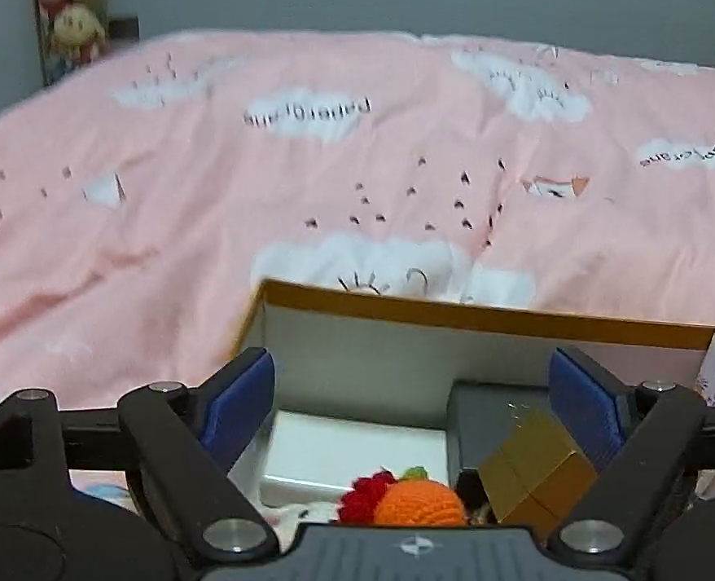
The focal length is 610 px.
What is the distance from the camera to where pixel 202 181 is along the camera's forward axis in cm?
61.9

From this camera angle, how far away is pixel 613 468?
74 mm

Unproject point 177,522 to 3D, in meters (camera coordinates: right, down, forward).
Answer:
(-0.022, 0.029, 0.068)

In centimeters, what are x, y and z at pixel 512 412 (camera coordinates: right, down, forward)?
(8.4, 6.9, 32.4)

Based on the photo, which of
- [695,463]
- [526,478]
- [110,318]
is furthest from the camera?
[110,318]

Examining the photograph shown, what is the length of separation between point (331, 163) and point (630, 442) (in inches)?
24.40

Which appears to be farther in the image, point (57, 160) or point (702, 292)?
point (57, 160)

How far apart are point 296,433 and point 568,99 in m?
0.771

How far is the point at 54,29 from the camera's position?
5.962ft

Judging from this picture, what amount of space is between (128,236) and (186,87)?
0.460m

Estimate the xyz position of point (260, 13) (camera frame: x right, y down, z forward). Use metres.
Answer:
(-0.361, -0.964, 1.972)

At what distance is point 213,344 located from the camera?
41.6cm

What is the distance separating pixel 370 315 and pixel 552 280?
199mm

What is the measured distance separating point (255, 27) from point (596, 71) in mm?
1347

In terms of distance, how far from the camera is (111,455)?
94 millimetres

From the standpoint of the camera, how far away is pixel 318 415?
0.363 metres

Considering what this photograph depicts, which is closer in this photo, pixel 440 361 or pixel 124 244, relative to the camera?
pixel 440 361

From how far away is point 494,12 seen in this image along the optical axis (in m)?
1.902

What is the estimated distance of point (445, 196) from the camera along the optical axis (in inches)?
23.55

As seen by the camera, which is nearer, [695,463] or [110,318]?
[695,463]

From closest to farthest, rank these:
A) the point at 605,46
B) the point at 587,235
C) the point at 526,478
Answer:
the point at 526,478 < the point at 587,235 < the point at 605,46

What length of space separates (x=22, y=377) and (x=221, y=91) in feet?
1.882

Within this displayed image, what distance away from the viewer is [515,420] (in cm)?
32.0
